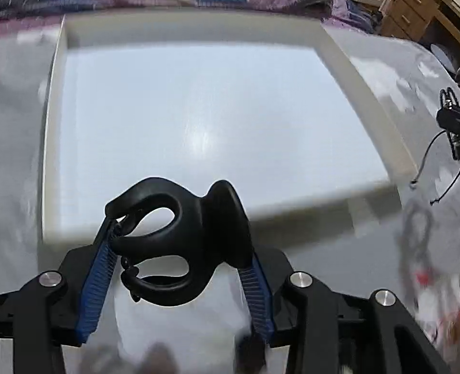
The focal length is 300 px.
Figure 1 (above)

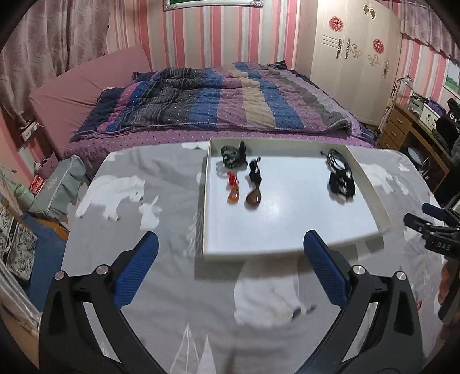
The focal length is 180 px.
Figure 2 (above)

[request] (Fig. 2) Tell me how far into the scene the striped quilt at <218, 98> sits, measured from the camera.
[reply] The camera is 45.1 in from the striped quilt at <218, 98>.
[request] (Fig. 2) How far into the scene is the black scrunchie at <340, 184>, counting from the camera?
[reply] I'd estimate 11.9 in.
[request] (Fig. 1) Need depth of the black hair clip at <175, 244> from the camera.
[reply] Maybe 3.8 in.
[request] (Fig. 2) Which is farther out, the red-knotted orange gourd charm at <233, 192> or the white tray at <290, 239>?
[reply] That would be the red-knotted orange gourd charm.
